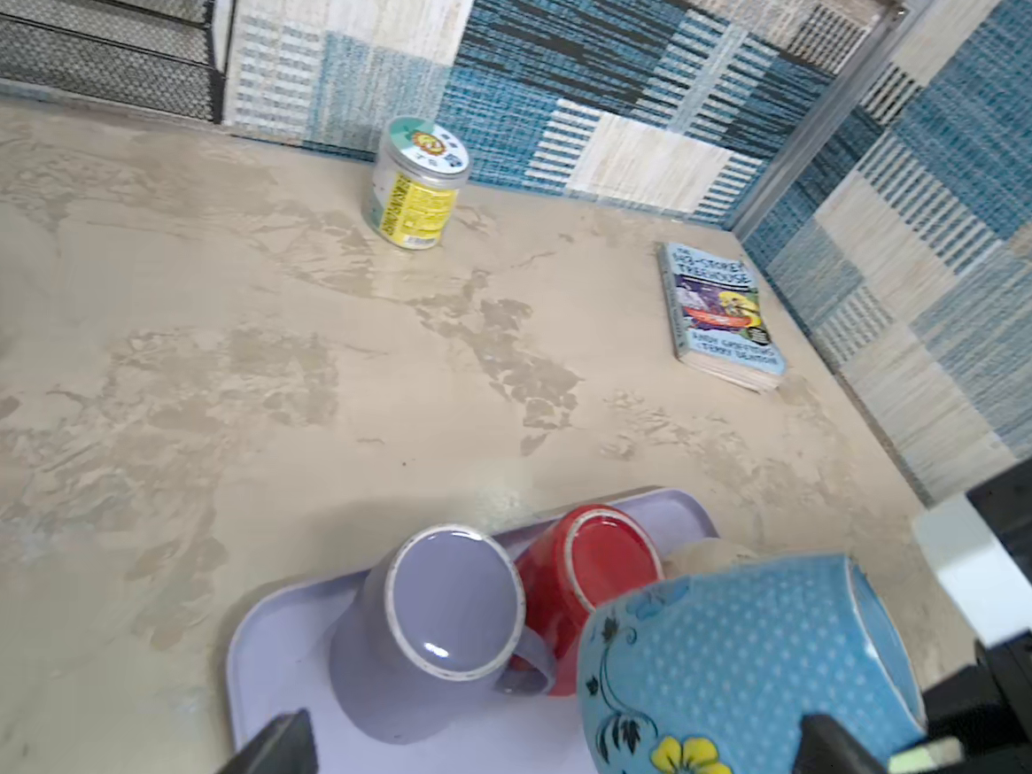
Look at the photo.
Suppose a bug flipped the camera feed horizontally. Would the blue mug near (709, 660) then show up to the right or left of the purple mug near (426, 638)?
Left.

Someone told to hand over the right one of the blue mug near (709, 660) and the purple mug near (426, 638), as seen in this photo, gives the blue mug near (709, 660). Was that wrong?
No.

